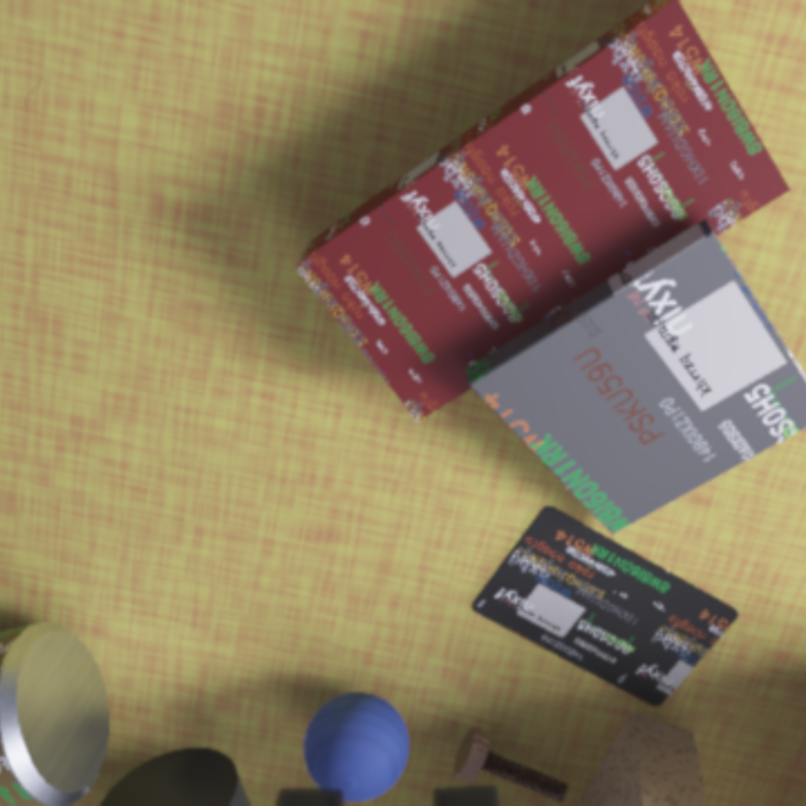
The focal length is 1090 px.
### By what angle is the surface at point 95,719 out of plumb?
Approx. 0°

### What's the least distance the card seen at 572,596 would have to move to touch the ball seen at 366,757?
Approx. 49 mm

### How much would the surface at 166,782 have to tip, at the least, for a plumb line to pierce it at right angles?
Approx. 90°

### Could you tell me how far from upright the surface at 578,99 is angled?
Approx. 90°

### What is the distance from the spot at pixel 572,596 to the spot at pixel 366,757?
Approx. 95 mm

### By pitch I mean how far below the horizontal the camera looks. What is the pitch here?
Approx. 64°

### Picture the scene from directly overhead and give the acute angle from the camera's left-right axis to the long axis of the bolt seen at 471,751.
Approx. 24°

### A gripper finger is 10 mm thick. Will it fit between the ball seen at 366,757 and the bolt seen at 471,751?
Yes

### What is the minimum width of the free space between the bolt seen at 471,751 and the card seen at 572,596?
Approx. 44 mm

